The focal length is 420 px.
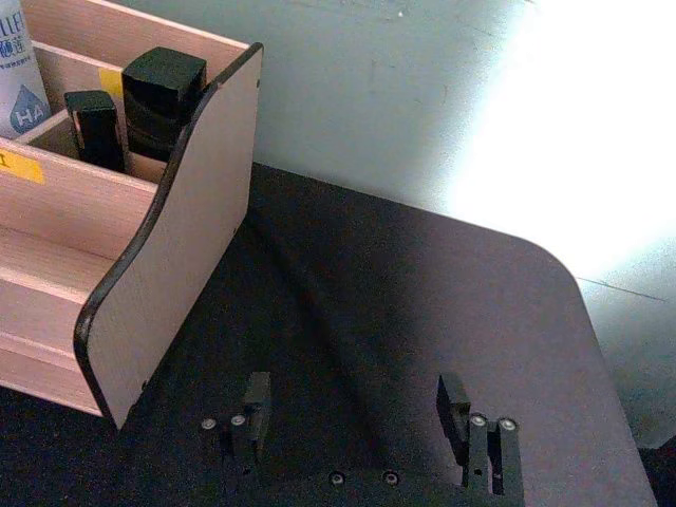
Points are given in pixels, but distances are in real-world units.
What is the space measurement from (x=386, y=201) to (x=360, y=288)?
0.120 metres

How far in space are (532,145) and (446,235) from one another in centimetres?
10.9

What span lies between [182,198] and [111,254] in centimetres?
6.3

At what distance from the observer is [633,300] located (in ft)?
1.578

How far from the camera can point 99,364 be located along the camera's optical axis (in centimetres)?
17.0

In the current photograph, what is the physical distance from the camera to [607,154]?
0.363 metres

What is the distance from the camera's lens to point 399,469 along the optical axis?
0.769 feet

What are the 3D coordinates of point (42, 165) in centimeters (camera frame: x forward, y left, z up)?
(19.3, 13.7, 4.1)

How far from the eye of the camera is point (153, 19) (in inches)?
9.80

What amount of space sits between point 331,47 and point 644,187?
312mm

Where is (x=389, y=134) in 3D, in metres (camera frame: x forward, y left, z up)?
(0.379, -0.049, 0.109)

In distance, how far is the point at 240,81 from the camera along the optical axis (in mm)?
232

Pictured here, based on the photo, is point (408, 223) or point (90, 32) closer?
point (90, 32)

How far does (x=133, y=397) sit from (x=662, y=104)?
430 millimetres

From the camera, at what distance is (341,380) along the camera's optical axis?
0.263 m

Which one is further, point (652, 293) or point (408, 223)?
point (652, 293)

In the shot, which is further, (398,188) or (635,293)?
(635,293)

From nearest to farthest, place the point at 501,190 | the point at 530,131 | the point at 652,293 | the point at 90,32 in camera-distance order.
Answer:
1. the point at 90,32
2. the point at 530,131
3. the point at 501,190
4. the point at 652,293

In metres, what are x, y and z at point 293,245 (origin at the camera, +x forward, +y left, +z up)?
(0.333, 0.034, 0.007)

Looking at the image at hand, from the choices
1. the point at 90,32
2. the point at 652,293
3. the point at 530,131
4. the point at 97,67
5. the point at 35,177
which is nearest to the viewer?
the point at 35,177

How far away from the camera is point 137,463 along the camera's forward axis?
206 mm

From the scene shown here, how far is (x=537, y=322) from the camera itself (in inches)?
13.27

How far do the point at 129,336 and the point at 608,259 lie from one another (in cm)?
46.7
